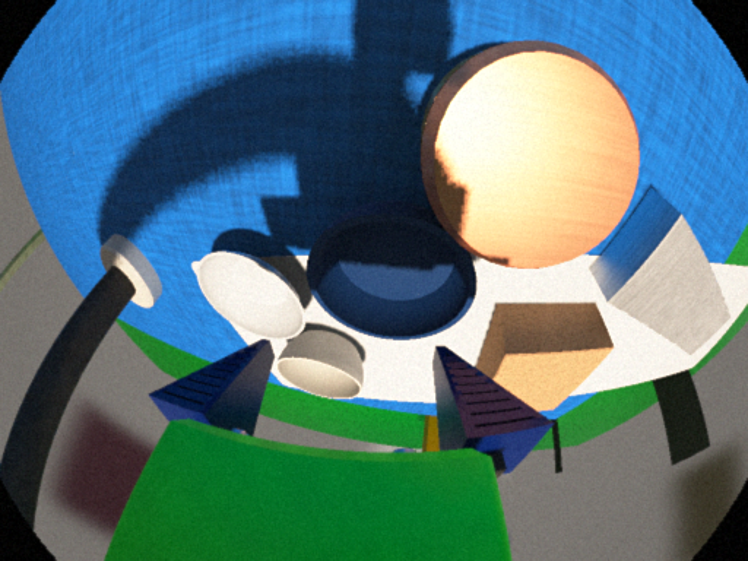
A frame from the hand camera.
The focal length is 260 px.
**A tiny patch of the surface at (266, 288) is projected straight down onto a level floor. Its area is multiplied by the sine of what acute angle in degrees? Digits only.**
90

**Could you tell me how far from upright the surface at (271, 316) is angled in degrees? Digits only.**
51

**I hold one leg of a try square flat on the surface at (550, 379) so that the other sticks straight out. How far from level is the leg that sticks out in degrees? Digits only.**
90

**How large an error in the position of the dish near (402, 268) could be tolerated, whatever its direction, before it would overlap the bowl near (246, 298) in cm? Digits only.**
1.4

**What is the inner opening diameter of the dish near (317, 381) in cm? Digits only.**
7.0

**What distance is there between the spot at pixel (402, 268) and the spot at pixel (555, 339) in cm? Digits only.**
10.1

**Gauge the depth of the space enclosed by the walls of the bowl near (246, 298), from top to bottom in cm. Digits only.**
1.7

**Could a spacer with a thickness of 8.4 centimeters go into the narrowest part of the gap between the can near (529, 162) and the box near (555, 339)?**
No.

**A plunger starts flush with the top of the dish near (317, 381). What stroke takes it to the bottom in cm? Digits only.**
3.0

